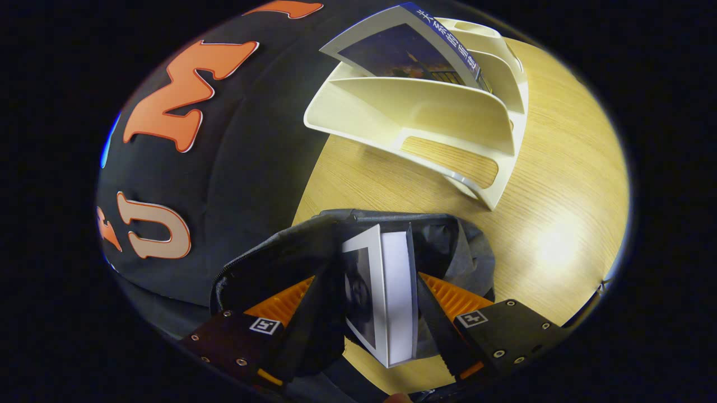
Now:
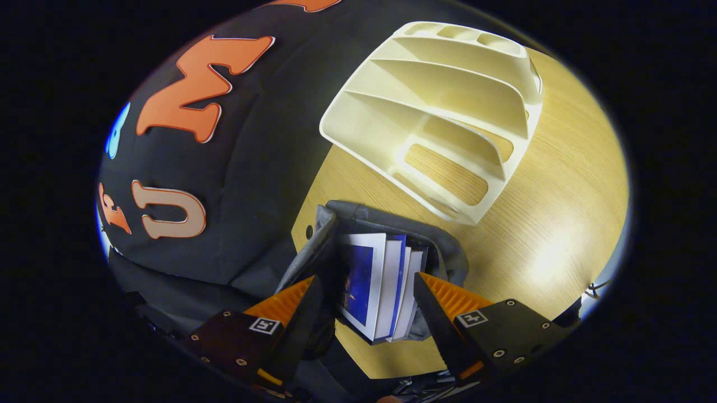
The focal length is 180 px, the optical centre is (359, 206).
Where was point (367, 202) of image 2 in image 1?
[361, 206]
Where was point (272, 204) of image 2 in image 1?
[259, 220]
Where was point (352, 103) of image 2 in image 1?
[337, 94]
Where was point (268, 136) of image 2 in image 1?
[251, 145]
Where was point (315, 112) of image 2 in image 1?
[298, 118]
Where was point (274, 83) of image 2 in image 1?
[256, 89]
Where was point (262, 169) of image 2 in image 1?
[246, 182]
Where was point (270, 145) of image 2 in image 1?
[253, 155]
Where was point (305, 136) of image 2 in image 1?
[289, 144]
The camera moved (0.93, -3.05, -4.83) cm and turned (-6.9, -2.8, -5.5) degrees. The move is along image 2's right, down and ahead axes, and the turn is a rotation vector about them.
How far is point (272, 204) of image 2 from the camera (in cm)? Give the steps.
Match in image 1: (259, 220)
Lens distortion: too large to triangulate
Depth ≈ 55.4 cm
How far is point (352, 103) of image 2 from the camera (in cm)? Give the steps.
Match in image 1: (337, 94)
Lens distortion: too large to triangulate
Depth ≈ 24.1 cm
